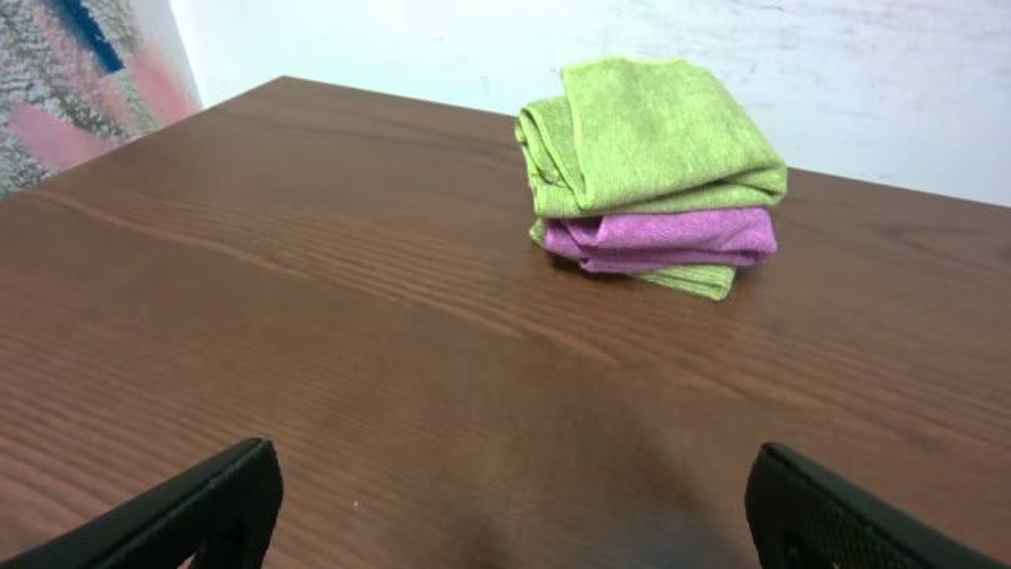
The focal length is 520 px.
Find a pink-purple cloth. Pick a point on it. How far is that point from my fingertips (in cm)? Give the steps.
Where the fingertips would meet: pixel (504, 467), depth ≈ 9.5 cm
Pink-purple cloth: pixel (623, 242), depth ≈ 32.1 cm
Forward = object depth − fingertip depth = 32.1 − 9.5 = 22.6 cm
Right of the fingertips ≈ 7.2 cm
Down from the fingertips ≈ -6.1 cm
Distance = √(forward² + right² + down²) = √(22.6² + 7.2² + (-6.1)²) = 24.5 cm
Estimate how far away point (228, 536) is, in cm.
8.1
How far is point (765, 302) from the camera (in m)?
0.371
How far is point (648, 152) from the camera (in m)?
0.314
